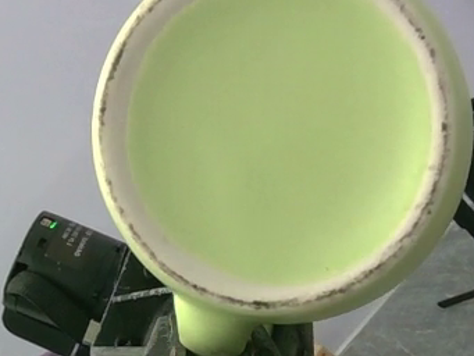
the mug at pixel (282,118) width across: 0.056 meters.
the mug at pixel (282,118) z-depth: 0.092 meters.
